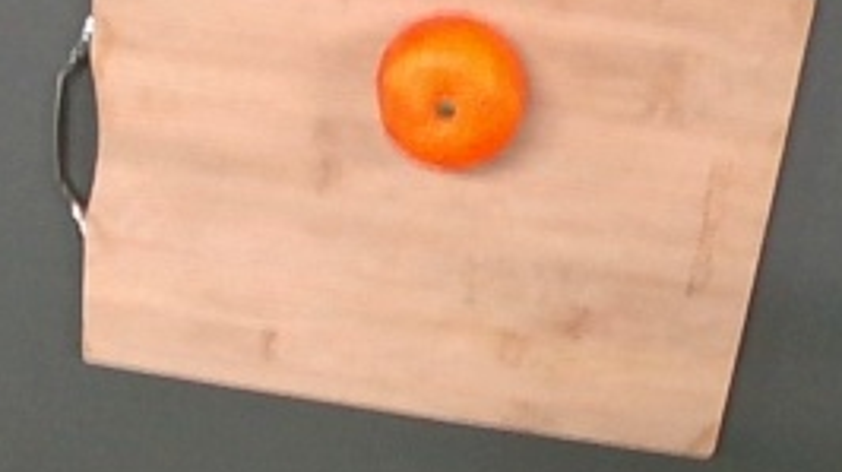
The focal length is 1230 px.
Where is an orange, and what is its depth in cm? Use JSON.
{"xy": [454, 77], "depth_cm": 51.5}
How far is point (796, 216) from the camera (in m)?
0.593
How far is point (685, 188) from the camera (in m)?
0.581
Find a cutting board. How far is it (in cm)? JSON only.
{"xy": [558, 286], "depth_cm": 60.1}
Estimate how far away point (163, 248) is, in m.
0.612
